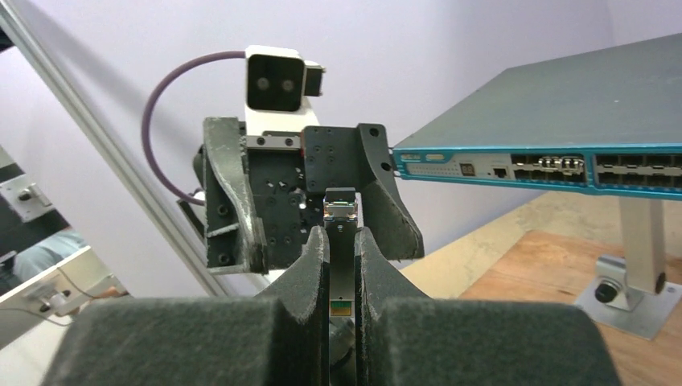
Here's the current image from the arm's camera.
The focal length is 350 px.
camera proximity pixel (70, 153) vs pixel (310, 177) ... pixel (310, 177)
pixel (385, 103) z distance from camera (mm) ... 737
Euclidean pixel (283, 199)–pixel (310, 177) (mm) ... 24
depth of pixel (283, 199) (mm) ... 236
